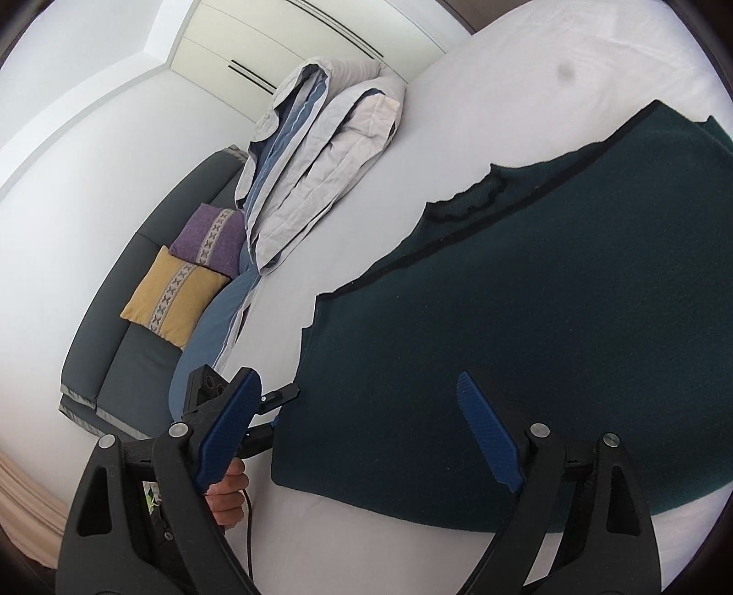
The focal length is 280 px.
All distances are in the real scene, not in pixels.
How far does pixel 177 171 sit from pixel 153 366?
1.409 m

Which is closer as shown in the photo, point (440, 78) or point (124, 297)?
point (440, 78)

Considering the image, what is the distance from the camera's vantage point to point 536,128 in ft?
0.792

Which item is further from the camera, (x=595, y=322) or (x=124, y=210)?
(x=124, y=210)

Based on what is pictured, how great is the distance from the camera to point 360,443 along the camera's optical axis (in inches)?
8.04

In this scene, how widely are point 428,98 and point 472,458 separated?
2.712 feet

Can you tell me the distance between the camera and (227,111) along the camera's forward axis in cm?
196.9

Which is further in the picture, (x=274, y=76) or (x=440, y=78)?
(x=274, y=76)

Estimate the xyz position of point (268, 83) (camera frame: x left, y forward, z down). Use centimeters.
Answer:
(76.0, 183.0, -179.5)

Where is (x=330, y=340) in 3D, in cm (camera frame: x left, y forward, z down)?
(3.2, 32.5, 5.2)

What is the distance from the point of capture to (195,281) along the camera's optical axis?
113.5 cm

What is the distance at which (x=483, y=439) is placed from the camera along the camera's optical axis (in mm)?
82

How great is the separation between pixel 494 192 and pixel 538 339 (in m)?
0.163

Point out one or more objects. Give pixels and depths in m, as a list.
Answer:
- dark sofa (123,365): 0.931 m
- yellow cushion (175,297): 1.062 m
- purple cushion (209,233): 1.234 m
- dark green knitted garment (527,297): 0.158 m

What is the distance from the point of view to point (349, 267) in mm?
438

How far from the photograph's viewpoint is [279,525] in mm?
222

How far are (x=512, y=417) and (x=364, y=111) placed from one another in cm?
64.9

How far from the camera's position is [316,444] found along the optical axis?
0.793 ft
